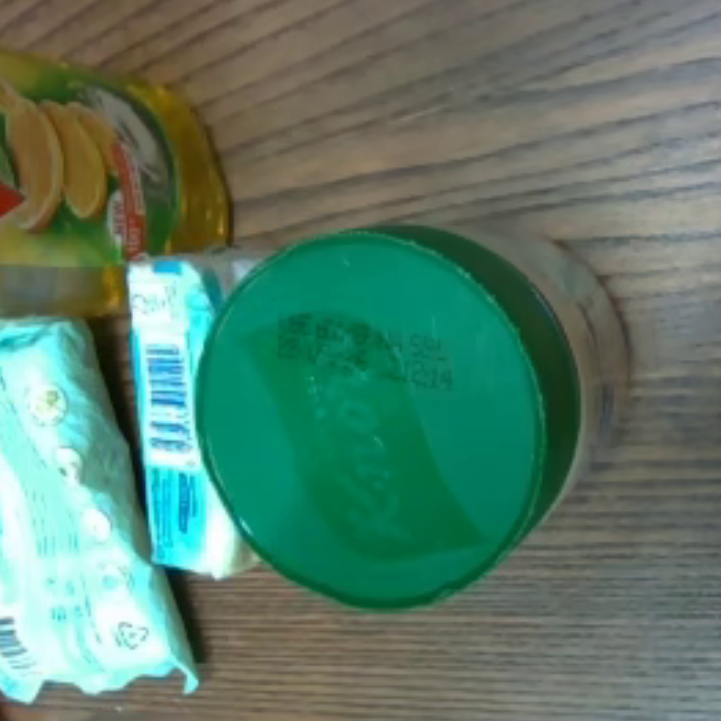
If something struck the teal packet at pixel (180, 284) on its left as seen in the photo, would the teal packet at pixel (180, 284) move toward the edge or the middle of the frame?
the middle
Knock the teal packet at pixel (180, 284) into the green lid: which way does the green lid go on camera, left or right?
right
